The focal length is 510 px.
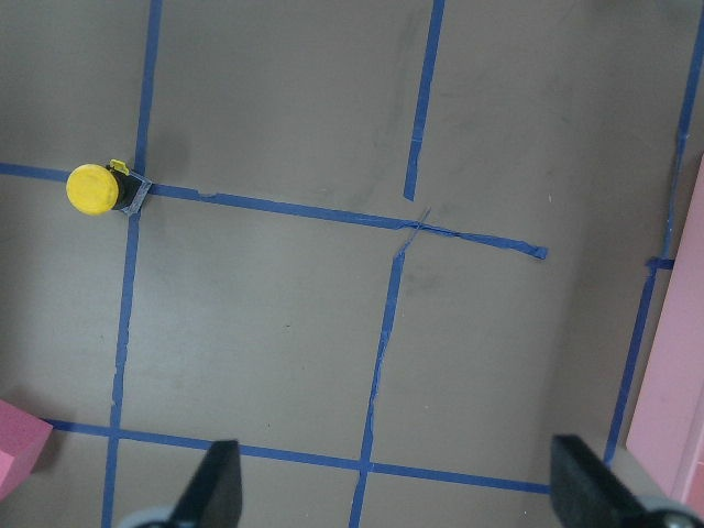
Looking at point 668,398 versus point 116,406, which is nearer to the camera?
point 668,398

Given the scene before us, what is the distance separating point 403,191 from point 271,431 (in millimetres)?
259

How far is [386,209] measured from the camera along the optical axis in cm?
46.2

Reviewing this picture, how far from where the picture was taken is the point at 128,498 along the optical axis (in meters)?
0.496

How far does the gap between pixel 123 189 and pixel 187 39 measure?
14.2 cm

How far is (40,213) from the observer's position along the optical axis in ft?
1.503

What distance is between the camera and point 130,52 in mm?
441

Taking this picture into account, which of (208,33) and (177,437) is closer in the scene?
(208,33)

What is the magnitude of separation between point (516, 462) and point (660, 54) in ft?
1.302

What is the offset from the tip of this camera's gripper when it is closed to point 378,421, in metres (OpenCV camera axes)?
(0.012, 0.092, 0.328)

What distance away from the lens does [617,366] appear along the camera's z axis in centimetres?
48.4

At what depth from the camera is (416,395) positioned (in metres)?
0.486

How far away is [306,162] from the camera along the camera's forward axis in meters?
0.456

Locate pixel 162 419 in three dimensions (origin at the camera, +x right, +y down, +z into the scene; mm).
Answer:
(-182, 147, 486)

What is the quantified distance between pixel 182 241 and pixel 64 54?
18.8 centimetres

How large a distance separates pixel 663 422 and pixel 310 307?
32.6cm

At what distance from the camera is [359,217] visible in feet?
1.518

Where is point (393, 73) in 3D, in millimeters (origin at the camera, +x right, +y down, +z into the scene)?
(35, -168, 446)

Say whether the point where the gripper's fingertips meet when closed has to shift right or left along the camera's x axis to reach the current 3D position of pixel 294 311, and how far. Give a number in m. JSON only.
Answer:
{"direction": "left", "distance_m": 0.067}

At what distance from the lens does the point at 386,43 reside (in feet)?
1.453

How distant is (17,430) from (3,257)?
0.157m

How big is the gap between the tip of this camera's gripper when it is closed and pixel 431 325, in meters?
0.322

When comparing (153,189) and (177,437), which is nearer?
(153,189)

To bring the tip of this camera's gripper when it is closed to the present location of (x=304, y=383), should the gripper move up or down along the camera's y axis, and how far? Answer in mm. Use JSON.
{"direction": "down", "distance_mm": 53}

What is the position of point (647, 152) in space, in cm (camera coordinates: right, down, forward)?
(26.5, -10.2, 45.8)
